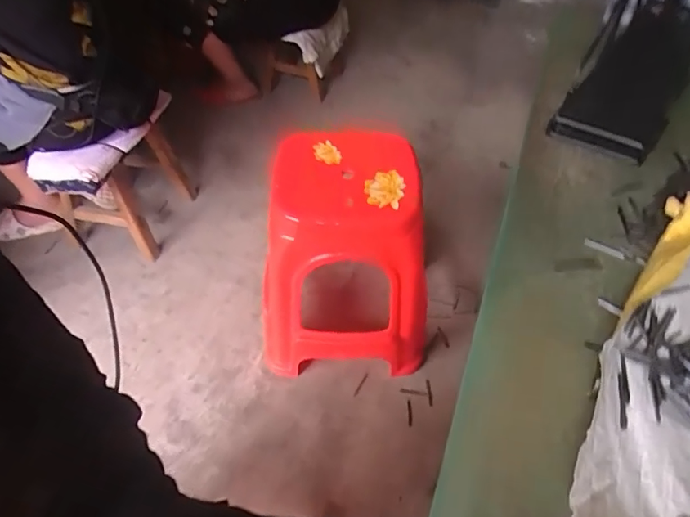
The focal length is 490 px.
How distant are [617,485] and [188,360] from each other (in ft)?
3.439

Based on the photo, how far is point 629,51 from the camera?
3.964ft

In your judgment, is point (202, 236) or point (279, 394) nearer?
point (279, 394)

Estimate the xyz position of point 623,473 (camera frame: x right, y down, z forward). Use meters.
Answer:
(0.266, 0.205, 0.469)

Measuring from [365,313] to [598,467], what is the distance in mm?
953

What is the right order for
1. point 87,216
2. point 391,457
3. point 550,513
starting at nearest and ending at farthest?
point 550,513 < point 391,457 < point 87,216

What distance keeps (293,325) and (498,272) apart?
585mm

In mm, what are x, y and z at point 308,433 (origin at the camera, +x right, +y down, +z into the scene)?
(-86, 412, 1156)

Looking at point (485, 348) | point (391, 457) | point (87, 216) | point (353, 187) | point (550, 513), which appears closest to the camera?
point (550, 513)

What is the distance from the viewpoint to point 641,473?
1.554 ft

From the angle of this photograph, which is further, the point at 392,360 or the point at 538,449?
the point at 392,360

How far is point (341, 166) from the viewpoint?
1.052 m

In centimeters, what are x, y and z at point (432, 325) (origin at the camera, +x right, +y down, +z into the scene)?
(23.7, 18.4, 133.9)

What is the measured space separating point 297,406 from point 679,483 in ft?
2.750

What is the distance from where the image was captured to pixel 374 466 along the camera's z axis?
44.81 inches

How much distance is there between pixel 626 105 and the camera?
114.5cm

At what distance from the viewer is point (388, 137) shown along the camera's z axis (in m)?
1.123

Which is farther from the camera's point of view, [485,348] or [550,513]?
[485,348]

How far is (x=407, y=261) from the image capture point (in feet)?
3.315

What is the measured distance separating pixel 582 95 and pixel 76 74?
4.317ft

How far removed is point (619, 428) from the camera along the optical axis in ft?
1.654

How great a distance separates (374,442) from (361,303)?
0.389 metres

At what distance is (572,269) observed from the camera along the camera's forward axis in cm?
66.4
